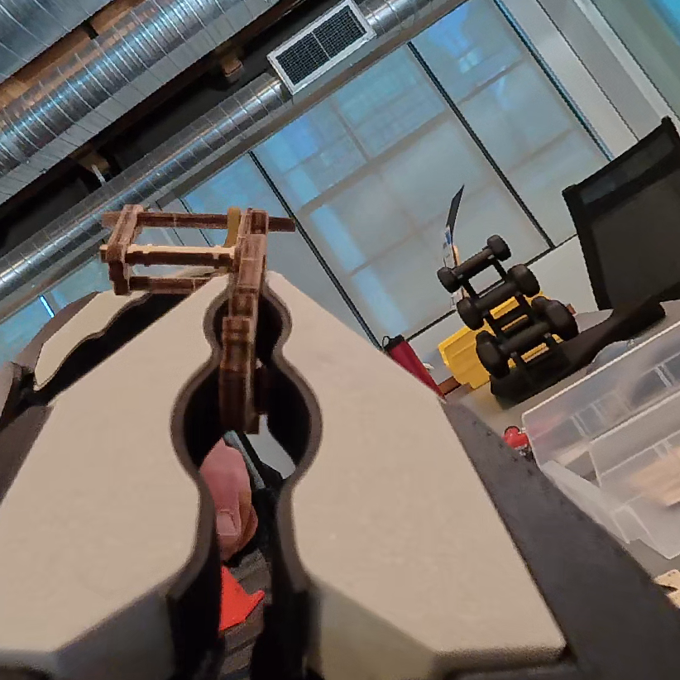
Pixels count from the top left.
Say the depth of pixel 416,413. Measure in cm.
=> 9.6 cm
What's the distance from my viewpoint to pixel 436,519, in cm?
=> 8.0 cm
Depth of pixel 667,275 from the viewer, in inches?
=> 67.6 in
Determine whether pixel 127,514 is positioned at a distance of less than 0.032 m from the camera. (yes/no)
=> no
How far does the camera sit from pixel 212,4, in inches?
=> 129.8 in
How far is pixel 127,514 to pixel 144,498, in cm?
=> 0.3 cm
